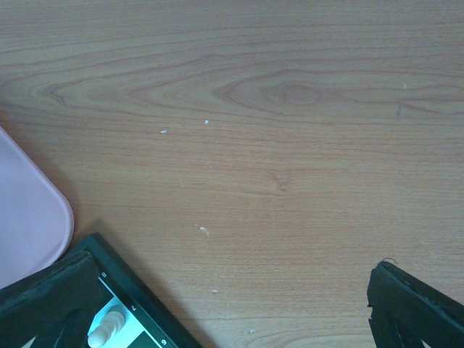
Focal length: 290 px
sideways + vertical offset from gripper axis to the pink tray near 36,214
left by 6.3 inches, then down by 2.1 inches
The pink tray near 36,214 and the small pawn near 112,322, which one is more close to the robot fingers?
small pawn
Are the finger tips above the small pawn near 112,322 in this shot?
yes
